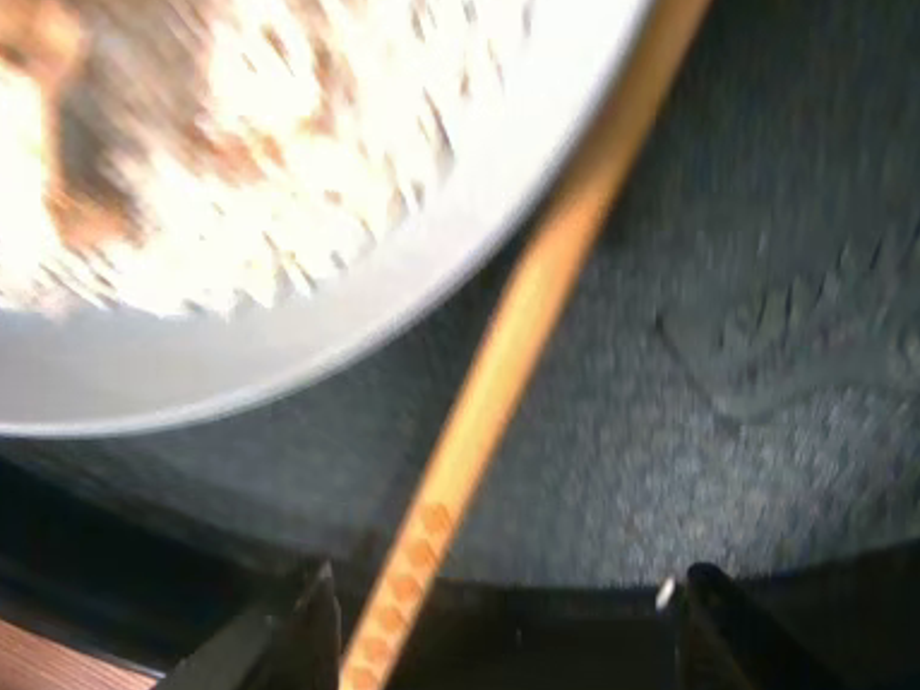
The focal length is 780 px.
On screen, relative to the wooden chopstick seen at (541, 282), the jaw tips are lower.
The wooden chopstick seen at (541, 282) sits 4.4 centimetres from the gripper's fingertips.
